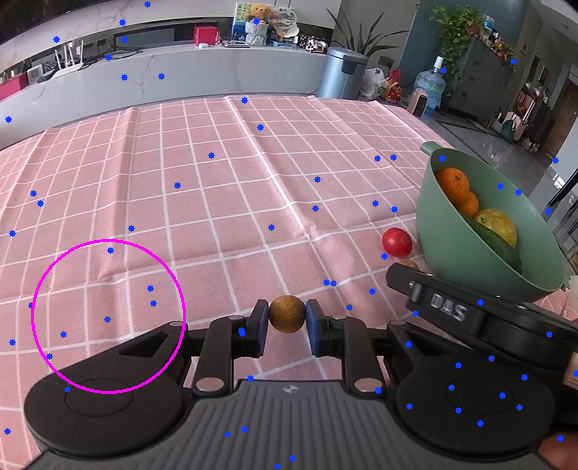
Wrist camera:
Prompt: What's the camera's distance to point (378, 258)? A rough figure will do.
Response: Depth: 24 cm.

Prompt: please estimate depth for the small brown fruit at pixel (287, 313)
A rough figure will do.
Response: Somewhere near 14 cm.

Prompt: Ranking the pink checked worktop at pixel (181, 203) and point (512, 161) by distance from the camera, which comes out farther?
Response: Point (512, 161) lies farther out.

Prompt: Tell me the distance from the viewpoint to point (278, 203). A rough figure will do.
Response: I'd say 26 cm.

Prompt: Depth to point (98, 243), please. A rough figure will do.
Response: Estimated at 19 cm.

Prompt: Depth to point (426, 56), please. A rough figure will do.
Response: 190 cm, roughly.

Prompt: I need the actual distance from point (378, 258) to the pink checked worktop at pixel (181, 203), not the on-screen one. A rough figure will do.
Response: Around 19 cm, point to point.

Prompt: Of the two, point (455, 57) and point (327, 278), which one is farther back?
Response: Point (455, 57) is more distant.

